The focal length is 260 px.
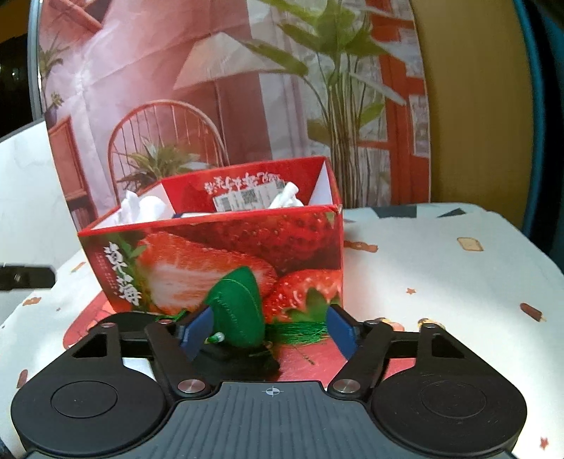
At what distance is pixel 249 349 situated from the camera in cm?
23.2

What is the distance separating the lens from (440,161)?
1.752 feet

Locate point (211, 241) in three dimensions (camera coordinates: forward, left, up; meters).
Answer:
(0.247, 0.055, 0.006)

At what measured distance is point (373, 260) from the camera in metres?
0.37

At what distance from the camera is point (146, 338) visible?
8.4 centimetres

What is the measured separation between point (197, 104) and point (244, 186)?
0.33 metres

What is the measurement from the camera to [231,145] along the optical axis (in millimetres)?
638

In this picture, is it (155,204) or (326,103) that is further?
(326,103)

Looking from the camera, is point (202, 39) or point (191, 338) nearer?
point (191, 338)

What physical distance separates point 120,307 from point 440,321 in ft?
1.37

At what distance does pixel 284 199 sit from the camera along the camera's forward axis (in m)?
0.28

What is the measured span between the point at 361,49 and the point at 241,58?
0.29 metres

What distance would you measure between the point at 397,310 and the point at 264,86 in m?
0.56

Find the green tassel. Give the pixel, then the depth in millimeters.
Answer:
(300, 332), 273 millimeters

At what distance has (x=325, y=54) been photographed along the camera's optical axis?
48.3 centimetres

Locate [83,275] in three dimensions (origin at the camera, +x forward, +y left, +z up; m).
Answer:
(0.457, 0.394, -0.058)

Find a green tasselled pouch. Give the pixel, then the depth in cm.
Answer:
(240, 311), 21.7 cm

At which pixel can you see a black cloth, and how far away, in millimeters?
(233,364), 216 millimeters

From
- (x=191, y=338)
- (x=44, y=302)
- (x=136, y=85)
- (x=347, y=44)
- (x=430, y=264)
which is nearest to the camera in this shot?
(x=191, y=338)

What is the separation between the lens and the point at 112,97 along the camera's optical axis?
0.60 m
